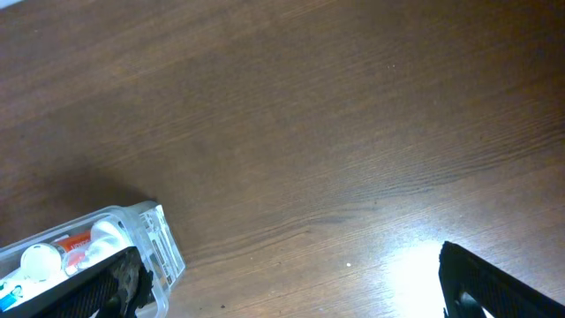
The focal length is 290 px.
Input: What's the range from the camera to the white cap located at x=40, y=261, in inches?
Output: 9.8
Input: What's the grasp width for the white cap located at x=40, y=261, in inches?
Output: 1.4
